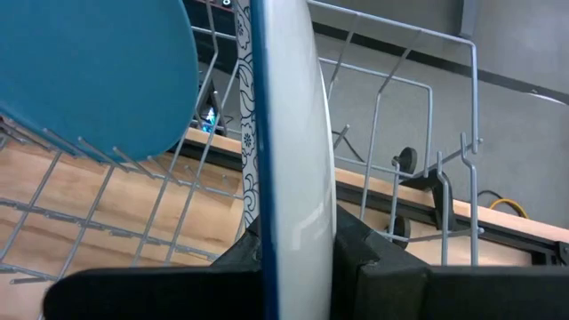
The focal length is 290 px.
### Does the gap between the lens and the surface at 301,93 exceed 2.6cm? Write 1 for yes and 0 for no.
1

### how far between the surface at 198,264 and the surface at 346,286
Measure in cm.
30.8

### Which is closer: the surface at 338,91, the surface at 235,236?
surface at 235,236

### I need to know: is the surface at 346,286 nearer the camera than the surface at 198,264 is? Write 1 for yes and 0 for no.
1

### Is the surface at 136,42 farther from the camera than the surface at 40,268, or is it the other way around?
surface at 40,268

